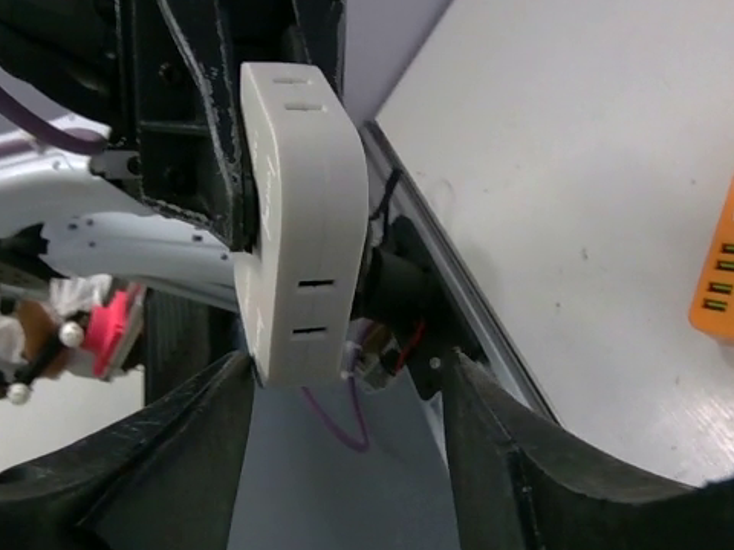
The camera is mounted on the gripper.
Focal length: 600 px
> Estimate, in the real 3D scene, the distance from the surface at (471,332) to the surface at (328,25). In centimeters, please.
Estimated: 35.5 centimeters.
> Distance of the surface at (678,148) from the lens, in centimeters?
It's roughly 39.3 centimeters from the lens.
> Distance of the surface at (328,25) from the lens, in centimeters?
About 16.3 centimeters.
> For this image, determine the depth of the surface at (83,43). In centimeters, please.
23.9 centimeters or so.
